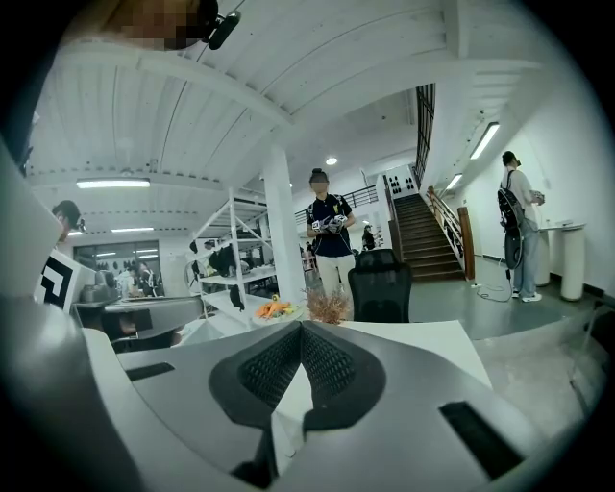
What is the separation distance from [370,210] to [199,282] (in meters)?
5.991

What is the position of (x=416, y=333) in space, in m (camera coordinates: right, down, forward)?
(0.494, 0.378, 0.497)

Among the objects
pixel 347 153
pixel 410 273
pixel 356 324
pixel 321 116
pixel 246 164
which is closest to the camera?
pixel 356 324

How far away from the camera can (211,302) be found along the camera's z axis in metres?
2.085

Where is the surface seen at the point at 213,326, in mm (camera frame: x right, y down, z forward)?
(-1673, 1412, 2208)

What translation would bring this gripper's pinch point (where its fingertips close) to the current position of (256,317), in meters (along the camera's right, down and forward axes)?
(-0.450, 0.583, 1.128)

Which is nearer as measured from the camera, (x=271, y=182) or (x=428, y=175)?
(x=271, y=182)

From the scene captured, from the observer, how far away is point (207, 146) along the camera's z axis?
1.474m

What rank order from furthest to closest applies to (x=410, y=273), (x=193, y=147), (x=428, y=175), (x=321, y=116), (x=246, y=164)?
(x=428, y=175), (x=246, y=164), (x=193, y=147), (x=321, y=116), (x=410, y=273)

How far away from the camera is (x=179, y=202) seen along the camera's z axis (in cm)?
256.2

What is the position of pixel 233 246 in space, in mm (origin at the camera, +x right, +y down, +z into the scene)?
(-683, -24, 1305)

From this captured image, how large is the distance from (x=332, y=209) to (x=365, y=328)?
108.1 centimetres

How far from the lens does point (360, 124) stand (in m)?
3.689

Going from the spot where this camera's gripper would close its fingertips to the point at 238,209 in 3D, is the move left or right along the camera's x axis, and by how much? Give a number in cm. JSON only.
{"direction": "left", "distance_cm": 78.6}

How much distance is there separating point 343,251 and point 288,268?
58.6 centimetres

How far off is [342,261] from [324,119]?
4.913ft

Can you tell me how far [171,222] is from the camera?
11.049 feet

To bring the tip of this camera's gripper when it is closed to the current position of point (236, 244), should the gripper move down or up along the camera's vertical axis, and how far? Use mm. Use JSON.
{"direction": "up", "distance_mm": 95}

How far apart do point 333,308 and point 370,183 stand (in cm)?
695.3

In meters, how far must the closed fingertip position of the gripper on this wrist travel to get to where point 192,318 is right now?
0.118

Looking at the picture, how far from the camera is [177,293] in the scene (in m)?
3.761

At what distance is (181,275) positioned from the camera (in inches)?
156.34

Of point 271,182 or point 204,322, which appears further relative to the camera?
point 271,182

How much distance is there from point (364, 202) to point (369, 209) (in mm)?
443

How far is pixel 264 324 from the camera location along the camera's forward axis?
3.587ft

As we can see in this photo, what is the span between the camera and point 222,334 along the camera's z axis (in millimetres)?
1942

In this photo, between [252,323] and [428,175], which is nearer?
[252,323]
